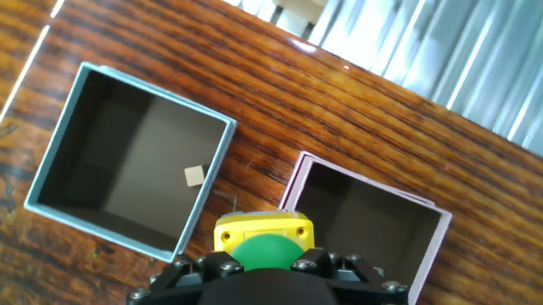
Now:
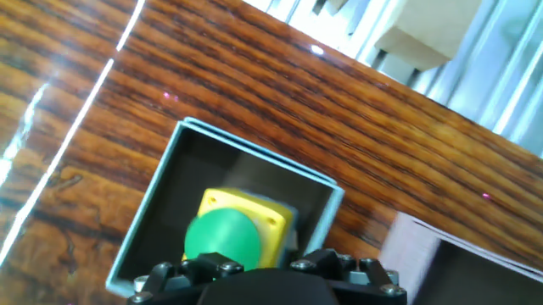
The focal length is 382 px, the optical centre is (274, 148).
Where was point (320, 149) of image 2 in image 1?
[227, 96]
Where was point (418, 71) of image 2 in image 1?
[312, 25]
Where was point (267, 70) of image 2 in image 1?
[177, 27]
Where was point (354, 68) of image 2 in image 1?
[253, 23]
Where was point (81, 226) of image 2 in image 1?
[18, 169]
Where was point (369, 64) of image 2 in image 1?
[267, 19]
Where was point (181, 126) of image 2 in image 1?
[86, 68]
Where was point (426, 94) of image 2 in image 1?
[320, 45]
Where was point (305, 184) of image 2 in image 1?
[213, 127]
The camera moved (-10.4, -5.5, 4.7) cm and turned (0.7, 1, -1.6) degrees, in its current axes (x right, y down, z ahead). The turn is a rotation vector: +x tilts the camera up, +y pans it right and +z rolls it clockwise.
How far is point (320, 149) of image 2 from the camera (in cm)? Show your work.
Same point in image 1: (227, 96)
Lens distortion: small
With the camera's turn undone = (227, 96) rotated by (-0.7, -1, 1.6) degrees = (222, 99)
Parallax in x = 222 - 320 = -98 px
Pixels from centre = 222 - 274 = -52 px
Depth = (focal length · move right - pixels from centre · move ahead) / parallax = (382 · (-10.4) - (-52) · 4.7) / (-98) = (-3972.8 - (-244.4)) / (-98) = -3728.4 / (-98) = 38.0 cm
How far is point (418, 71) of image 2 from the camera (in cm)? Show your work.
Same point in image 1: (312, 25)
Lens distortion: small
With the camera's turn undone = (312, 25) rotated by (-0.7, -1, 1.6) degrees = (308, 31)
Parallax in x = 308 - 418 = -110 px
Pixels from centre = 308 - 274 = 34 px
Depth = (focal length · move right - pixels from centre · move ahead) / parallax = (382 · (-10.4) - 34 · 4.7) / (-110) = (-3972.8 - 159.8) / (-110) = -4132.6 / (-110) = 37.6 cm
